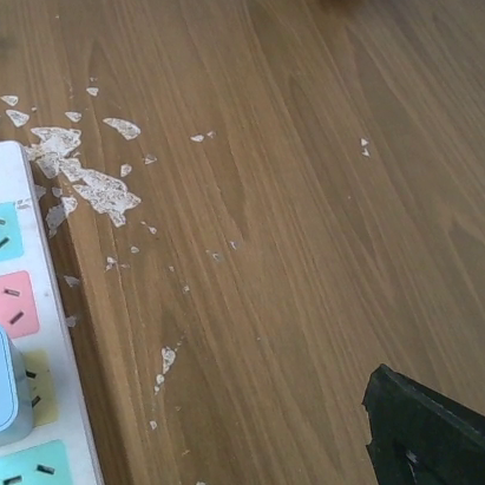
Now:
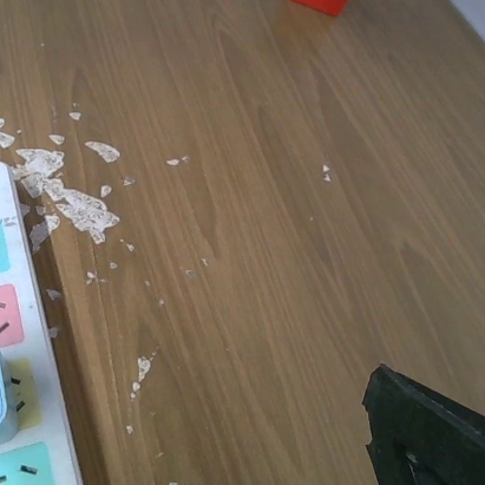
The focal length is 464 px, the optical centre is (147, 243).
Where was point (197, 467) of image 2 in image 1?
[227, 466]
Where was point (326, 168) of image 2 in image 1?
[364, 141]
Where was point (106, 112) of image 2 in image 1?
[126, 87]
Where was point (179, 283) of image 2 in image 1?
[206, 268]
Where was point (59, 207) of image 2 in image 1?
[76, 188]
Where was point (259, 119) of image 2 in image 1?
[290, 90]
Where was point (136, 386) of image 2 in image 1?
[160, 378]
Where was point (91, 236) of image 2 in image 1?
[111, 219]
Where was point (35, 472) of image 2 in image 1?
[53, 472]
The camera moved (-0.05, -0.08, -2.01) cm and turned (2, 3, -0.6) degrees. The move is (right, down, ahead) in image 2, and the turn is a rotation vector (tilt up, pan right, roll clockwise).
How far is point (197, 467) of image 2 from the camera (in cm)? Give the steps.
Same point in image 1: (227, 466)
Lens distortion: small
Corrected for the turn = (227, 466) rotated by (-2, -3, 0.6) degrees = (201, 485)
Disparity in y = 485 − 467 = 18 px
Pixels from centre = 485 − 243 = 242 px
Depth = (focal length × move down − pixels from centre × move ahead) / disparity = (464 × (-0.08) − 242 × (-2.01)) / 18 = (-37.12 − (-486.42)) / 18 = 449.3 / 18 = 25.0 cm
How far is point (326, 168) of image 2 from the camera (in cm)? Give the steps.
Same point in image 1: (364, 141)
Lens distortion: small
Corrected for the turn = (364, 141) rotated by (-2, -3, 0.6) degrees = (335, 162)
Disparity in x = 335 − 326 = 9 px, too small to triangulate
Depth ≈ 36.7 cm
